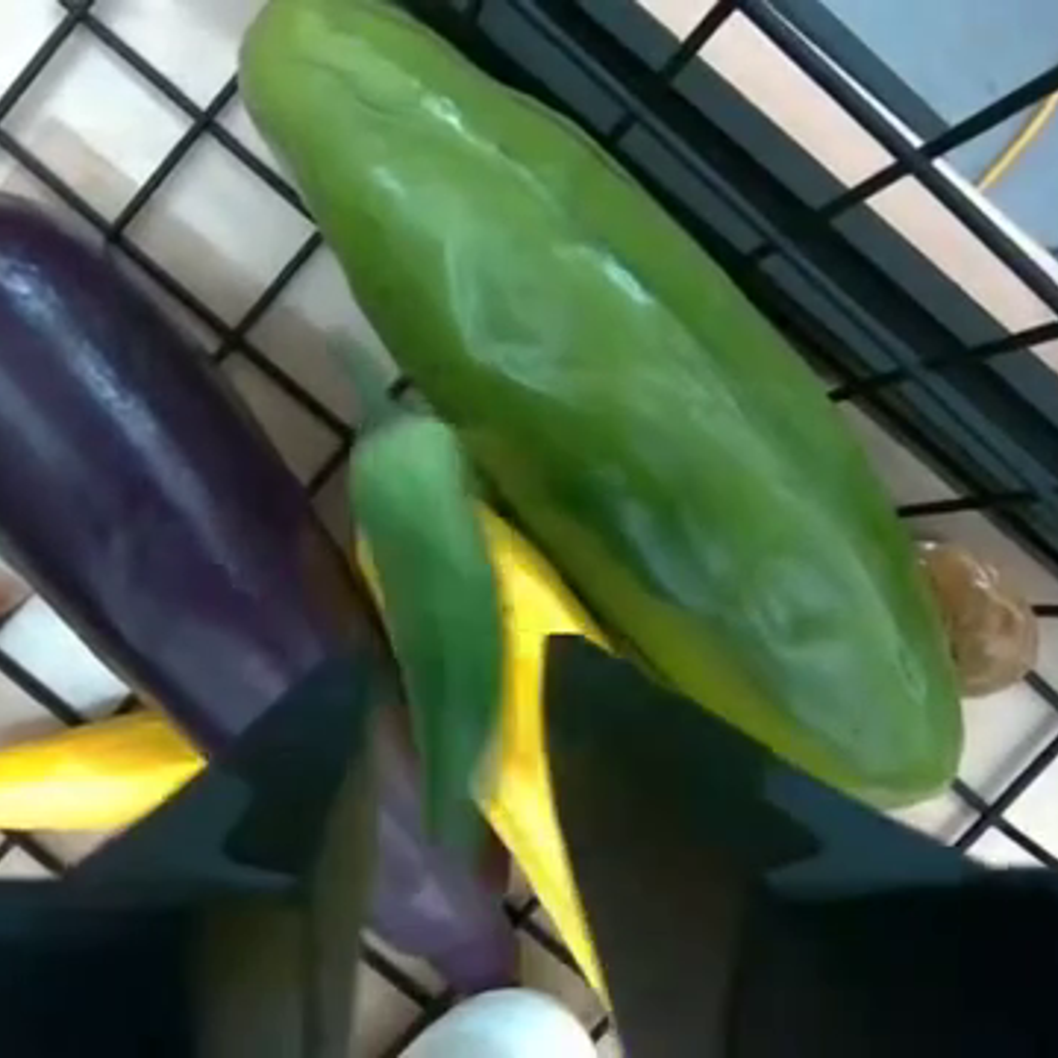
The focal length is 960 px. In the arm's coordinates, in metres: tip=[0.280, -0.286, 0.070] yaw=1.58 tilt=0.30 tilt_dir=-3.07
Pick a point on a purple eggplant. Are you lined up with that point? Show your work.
Purple eggplant: at (107, 474)
Going straight down, the gripper lands at: (470, 637)
Gap right in the picture ~ -0.054 m
Gap up in the picture ~ 0.023 m
Picture right, in the arm's axes = (cos(yaw), sin(yaw)) = (cos(1.58), sin(1.58)) = (-0.009, 1.000)
Picture up, in the arm's axes = (-sin(yaw), cos(yaw)) = (-1.000, -0.009)
Move = gap right * picture right + gap up * picture up = -0.054 * (-0.009, 1.000) + 0.023 * (-1.000, -0.009) = (-0.023, -0.054) m
Target = tip + move = (0.280, -0.286) + (-0.023, -0.054) = (0.257, -0.340) m
Distance to move = sqrt((-0.023)**2 + (-0.054)**2) = 0.059 m
Lined up (within 0.02 m)? 0.059 >= 0.02, so no
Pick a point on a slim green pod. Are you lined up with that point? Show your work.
Slim green pod: at (427, 630)
Going straight down, the gripper lands at: (470, 637)
Gap right in the picture ~ -0.006 m
Gap up in the picture ~ 0.001 m
Picture right, in the arm's axes = (cos(yaw), sin(yaw)) = (cos(1.58), sin(1.58)) = (-0.009, 1.000)
Picture up, in the arm's axes = (-sin(yaw), cos(yaw)) = (-1.000, -0.009)
Move = gap right * picture right + gap up * picture up = -0.006 * (-0.009, 1.000) + 0.001 * (-1.000, -0.009) = (-0.001, -0.006) m
Target = tip + move = (0.280, -0.286) + (-0.001, -0.006) = (0.279, -0.292) m
Distance to move = sqrt((-0.001)**2 + (-0.006)**2) = 0.006 m
Lined up (within 0.02 m)? 0.006 < 0.02, so yes
